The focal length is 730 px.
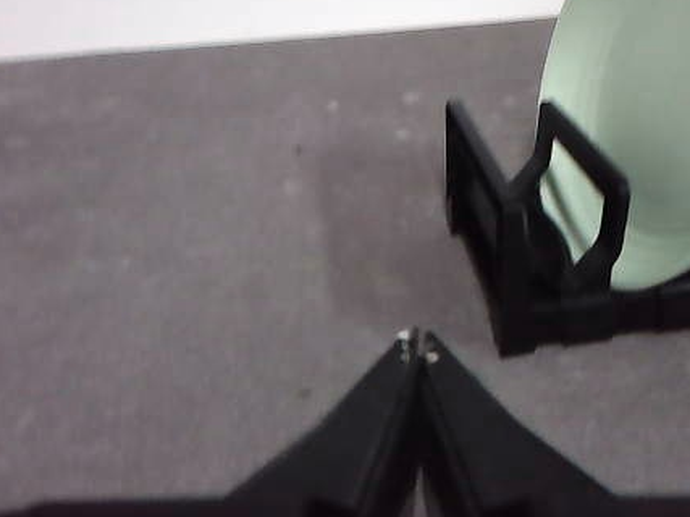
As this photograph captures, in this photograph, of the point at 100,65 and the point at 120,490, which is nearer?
the point at 120,490

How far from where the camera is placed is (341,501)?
7.9 centimetres

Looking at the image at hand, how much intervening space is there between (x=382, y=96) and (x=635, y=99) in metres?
0.27

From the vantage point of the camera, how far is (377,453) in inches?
3.53

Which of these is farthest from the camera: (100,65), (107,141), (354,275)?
(100,65)

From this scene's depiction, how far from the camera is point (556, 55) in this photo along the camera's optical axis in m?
0.41

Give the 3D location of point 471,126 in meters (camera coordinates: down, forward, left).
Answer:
(-0.067, 0.366, -0.064)

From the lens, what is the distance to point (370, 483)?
8.4 cm

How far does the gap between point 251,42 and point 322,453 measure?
0.70 m

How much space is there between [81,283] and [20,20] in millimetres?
440

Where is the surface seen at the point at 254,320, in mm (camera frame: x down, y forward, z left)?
(30, 363, 43)

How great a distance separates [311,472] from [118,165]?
0.47 meters

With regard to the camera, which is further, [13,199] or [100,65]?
[100,65]

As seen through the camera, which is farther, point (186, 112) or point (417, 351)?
point (186, 112)

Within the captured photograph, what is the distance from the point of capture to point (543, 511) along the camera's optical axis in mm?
56

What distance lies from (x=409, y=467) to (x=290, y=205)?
347mm

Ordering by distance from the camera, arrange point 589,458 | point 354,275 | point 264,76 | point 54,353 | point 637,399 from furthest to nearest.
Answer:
point 264,76
point 354,275
point 54,353
point 637,399
point 589,458

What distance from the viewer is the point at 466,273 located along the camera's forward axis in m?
0.38

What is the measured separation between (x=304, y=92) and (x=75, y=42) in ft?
0.90

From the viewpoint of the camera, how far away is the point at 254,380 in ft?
1.08

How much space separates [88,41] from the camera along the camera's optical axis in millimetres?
739

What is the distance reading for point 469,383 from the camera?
0.357 feet

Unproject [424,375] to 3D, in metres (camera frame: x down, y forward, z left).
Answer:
(0.018, 0.112, -0.012)
